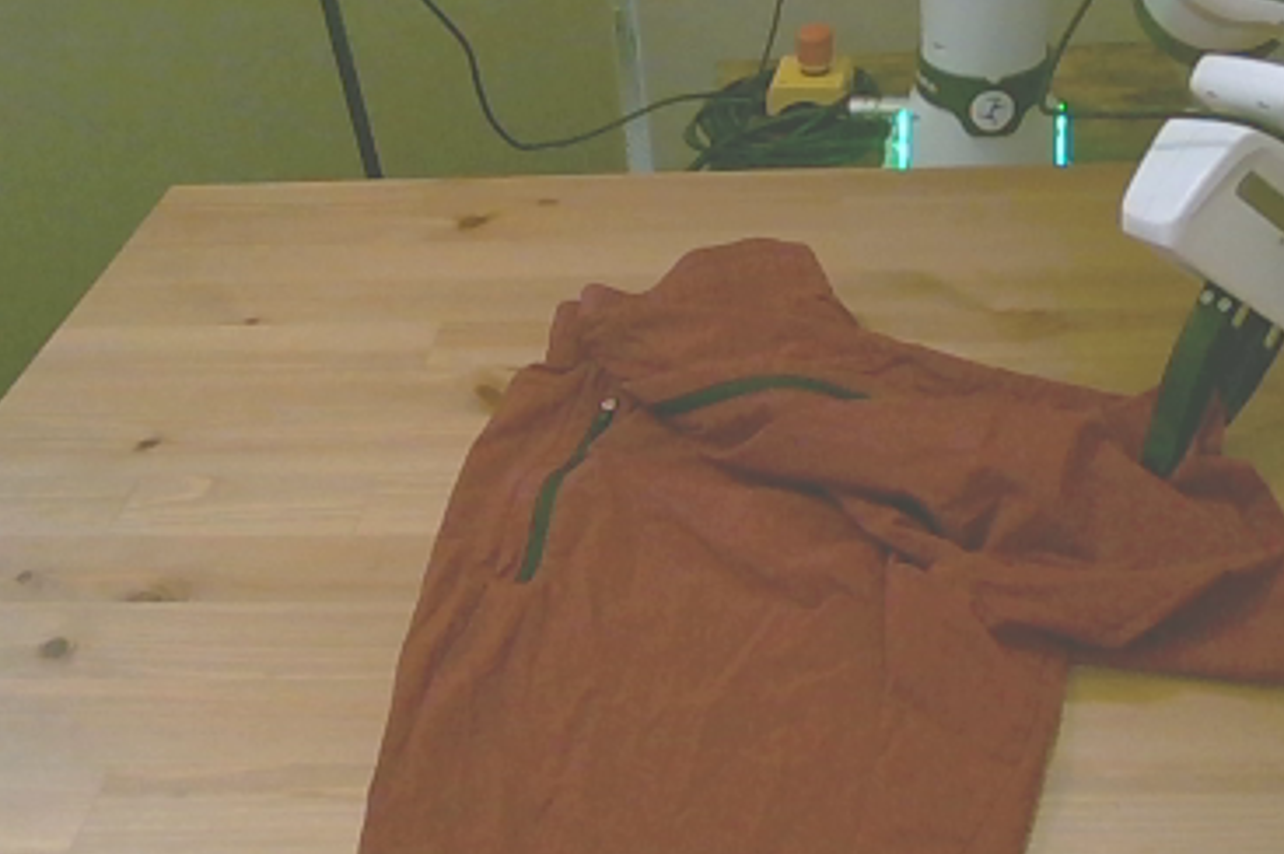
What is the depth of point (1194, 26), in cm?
73.8
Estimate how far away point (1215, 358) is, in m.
0.678
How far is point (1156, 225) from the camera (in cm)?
63.5
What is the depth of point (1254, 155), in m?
0.638
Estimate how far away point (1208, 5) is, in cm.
69.6
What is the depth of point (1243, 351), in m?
0.693
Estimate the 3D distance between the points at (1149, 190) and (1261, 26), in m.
0.137
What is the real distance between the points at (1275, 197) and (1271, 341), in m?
0.081
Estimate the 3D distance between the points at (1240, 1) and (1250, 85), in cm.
6.2
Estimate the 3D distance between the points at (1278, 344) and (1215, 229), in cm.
9.7
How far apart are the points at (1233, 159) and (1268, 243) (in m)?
0.060
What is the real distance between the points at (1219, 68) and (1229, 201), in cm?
6.8
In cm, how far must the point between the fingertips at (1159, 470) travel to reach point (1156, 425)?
2.5
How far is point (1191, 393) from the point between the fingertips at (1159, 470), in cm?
4.7
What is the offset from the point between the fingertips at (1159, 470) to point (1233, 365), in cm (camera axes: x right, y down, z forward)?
3.7, -5.4, -0.3
